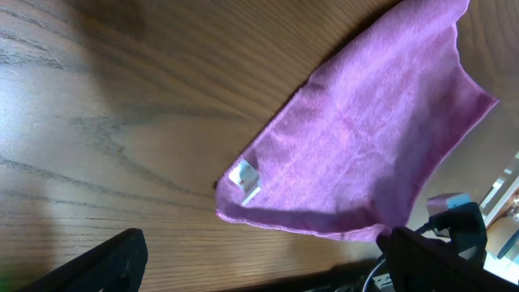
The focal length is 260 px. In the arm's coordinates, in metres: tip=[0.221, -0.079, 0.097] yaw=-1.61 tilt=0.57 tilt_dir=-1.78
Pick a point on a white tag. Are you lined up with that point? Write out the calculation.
White tag: at (244, 175)
Spot straight below the gripper: (173, 123)
Offset right in the picture ≈ 0.052 m
Offset up in the picture ≈ -0.064 m
Picture right, in the arm's axes = (cos(yaw), sin(yaw)) = (cos(-1.61), sin(-1.61)) = (-0.039, -0.999)
Picture up, in the arm's axes = (-sin(yaw), cos(yaw)) = (0.999, -0.039)
Move = offset right * picture right + offset up * picture up = 0.052 * (-0.039, -0.999) + (-0.064) * (0.999, -0.039) = (-0.066, -0.049) m
Target = tip + move = (0.221, -0.079) + (-0.066, -0.049) = (0.155, -0.128) m
Distance to move = sqrt((-0.066)^2 + (-0.049)^2) = 0.082 m
Lined up (within 0.02 m)? 0.082 >= 0.02, so no
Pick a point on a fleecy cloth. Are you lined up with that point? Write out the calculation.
Fleecy cloth: at (345, 155)
Spot straight below the gripper: (173, 123)
Offset right in the picture ≈ 0.168 m
Offset up in the picture ≈ -0.076 m
Picture right, in the arm's axes = (cos(yaw), sin(yaw)) = (cos(-1.61), sin(-1.61)) = (-0.039, -0.999)
Picture up, in the arm's axes = (-sin(yaw), cos(yaw)) = (0.999, -0.039)
Move = offset right * picture right + offset up * picture up = 0.168 * (-0.039, -0.999) + (-0.076) * (0.999, -0.039) = (-0.082, -0.165) m
Target = tip + move = (0.221, -0.079) + (-0.082, -0.165) = (0.139, -0.244) m
Distance to move = sqrt((-0.082)^2 + (-0.165)^2) = 0.184 m
Lined up (within 0.02 m)? 0.184 >= 0.02, so no
